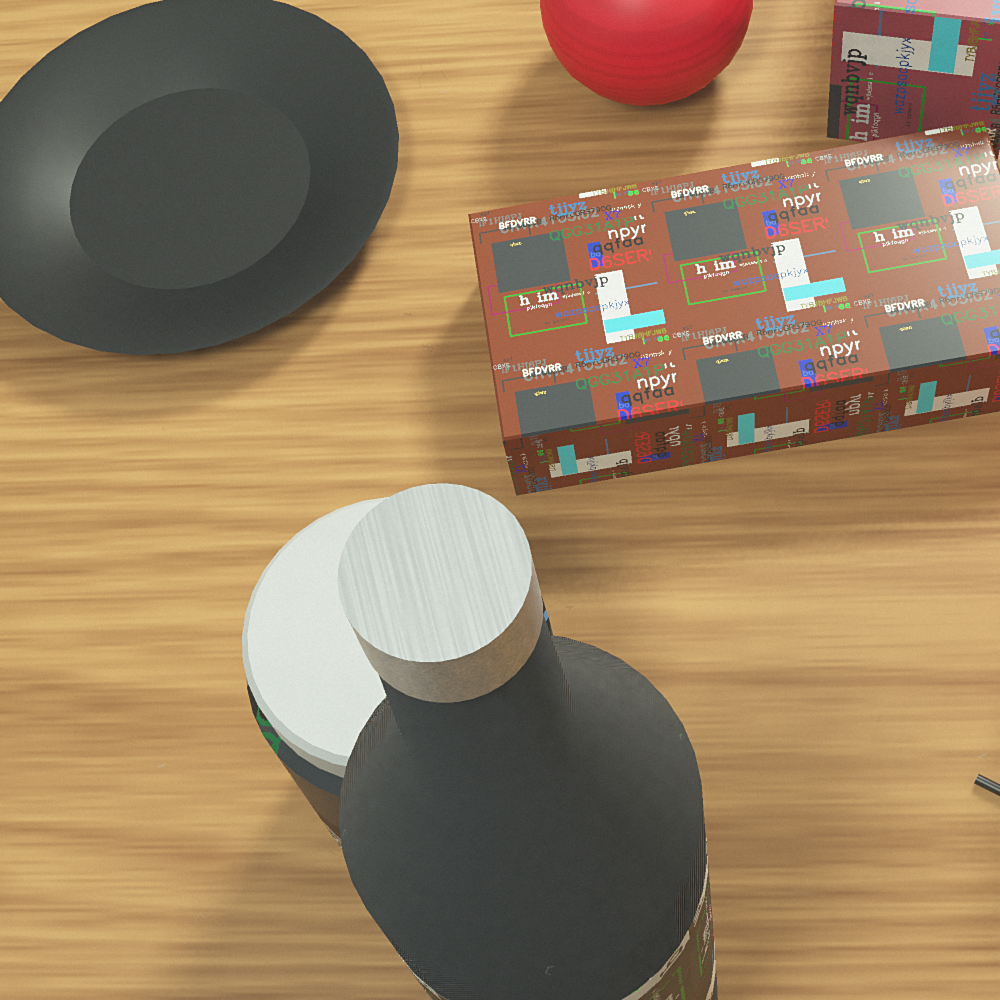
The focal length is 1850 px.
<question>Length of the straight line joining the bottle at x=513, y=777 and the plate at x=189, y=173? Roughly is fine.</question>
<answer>approx 432 millimeters</answer>
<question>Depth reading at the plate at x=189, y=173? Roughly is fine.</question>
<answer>Depth: 701 millimeters.</answer>
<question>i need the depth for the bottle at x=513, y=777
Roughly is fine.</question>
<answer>About 324 millimeters from the camera.</answer>
